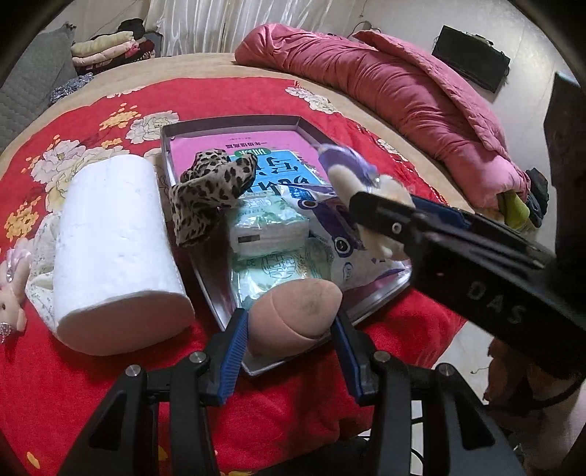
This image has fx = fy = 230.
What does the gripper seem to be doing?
picking up or placing a round brownish-pink object

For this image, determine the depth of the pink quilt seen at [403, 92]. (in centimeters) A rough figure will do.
The camera is 47 centimetres from the pink quilt seen at [403, 92].

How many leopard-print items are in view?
one

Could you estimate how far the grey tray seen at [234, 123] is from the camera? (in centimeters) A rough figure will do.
Roughly 28 centimetres.

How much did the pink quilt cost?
The photo can't tell us what the quilt cost.

